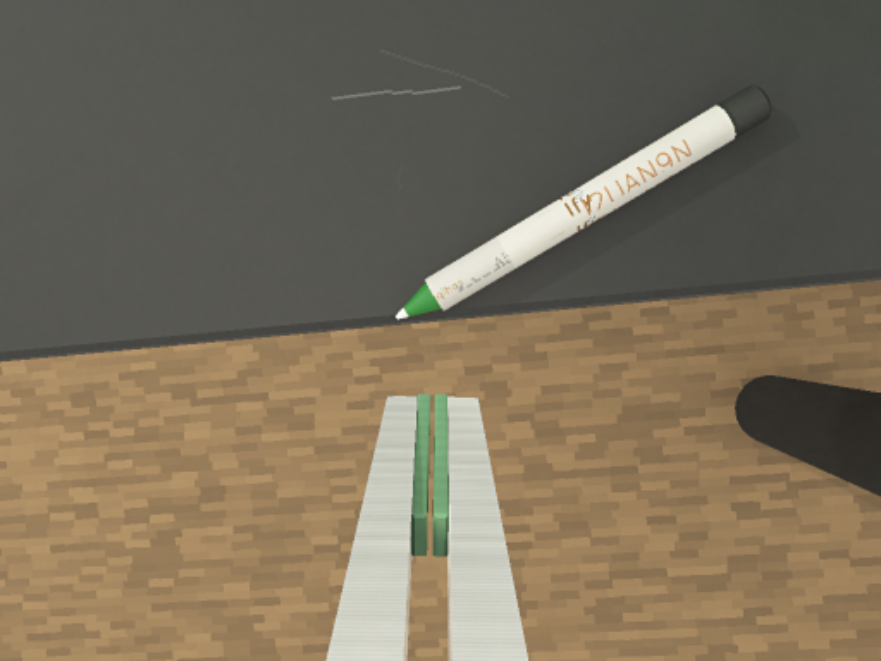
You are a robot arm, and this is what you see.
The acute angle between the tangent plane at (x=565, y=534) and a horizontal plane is 0 degrees.
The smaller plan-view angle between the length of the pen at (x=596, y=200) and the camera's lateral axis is 30 degrees.
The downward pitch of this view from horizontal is 84 degrees.
